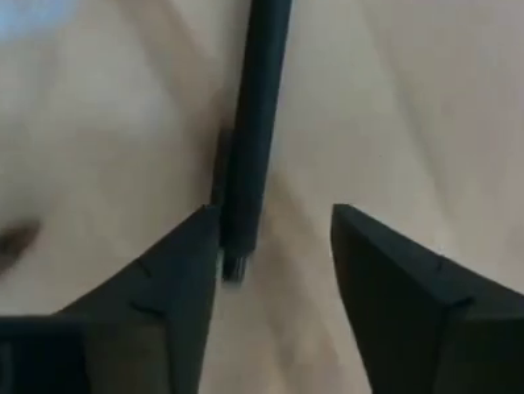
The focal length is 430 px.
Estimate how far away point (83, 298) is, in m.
0.062
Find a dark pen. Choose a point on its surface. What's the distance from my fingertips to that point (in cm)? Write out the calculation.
Where the fingertips would meet: at (285, 230), depth ≈ 10.9 cm
Dark pen: at (258, 77), depth ≈ 11.3 cm
Forward = object depth - fingertip depth = 11.3 - 10.9 = 0.4 cm
Right of the fingertips ≈ -0.7 cm
Down from the fingertips ≈ -4.0 cm
Distance = sqrt(forward^2 + right^2 + down^2) = sqrt(0.4^2 + (-0.7)^2 + (-4.0)^2) = 4.1 cm
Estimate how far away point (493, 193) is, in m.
0.128
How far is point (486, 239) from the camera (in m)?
0.130
